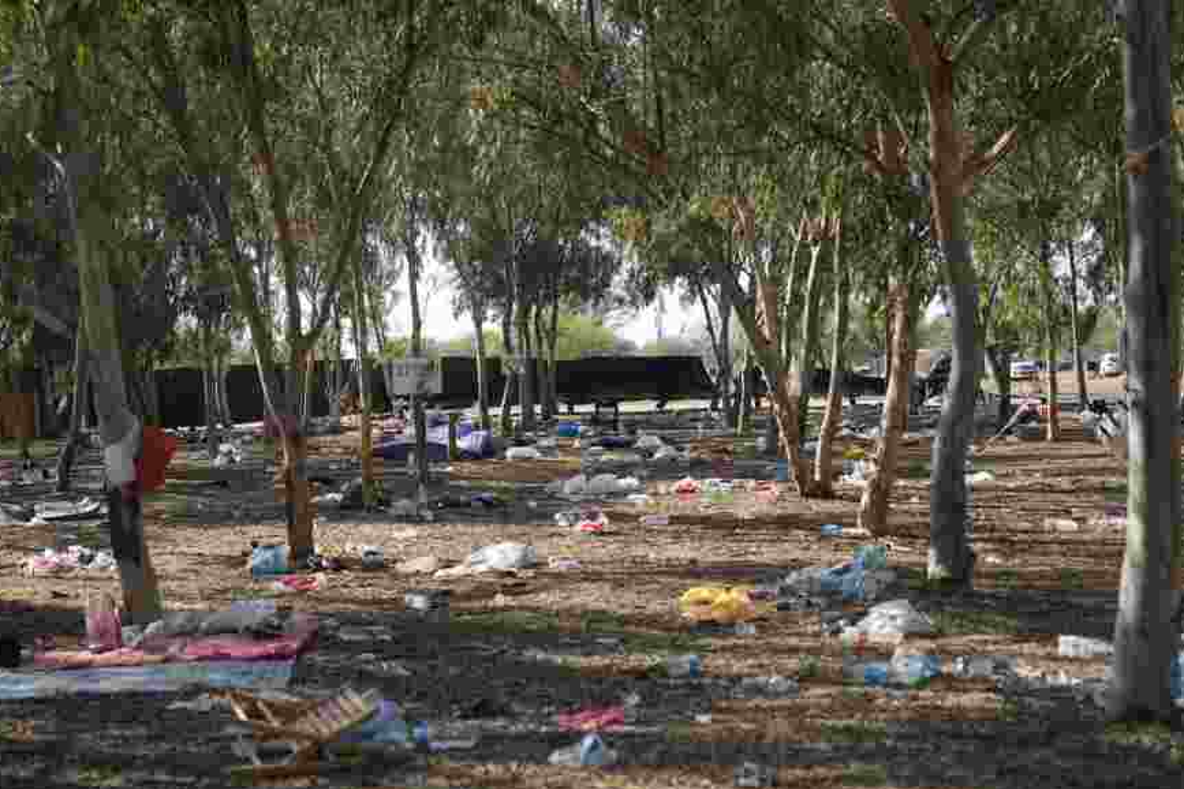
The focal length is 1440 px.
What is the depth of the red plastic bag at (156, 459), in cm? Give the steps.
Endpoints: (160, 427), (149, 492)
Real size ≈ 38.5 cm
Size in pixels = sqrt((160 - 149)^2 + (492 - 427)^2) = 66 px
Depth = focal length * real size / size in pixels = 1440 * 38.5 / 66 = 840.0 cm
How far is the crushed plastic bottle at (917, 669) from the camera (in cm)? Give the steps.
Endpoints: (889, 668), (940, 668)
Real size ≈ 24.6 cm
Size in pixels = 940 - 889 = 51 px
Depth = focal length * real size / size in pixels = 1440 * 24.6 / 51 = 694.6 cm
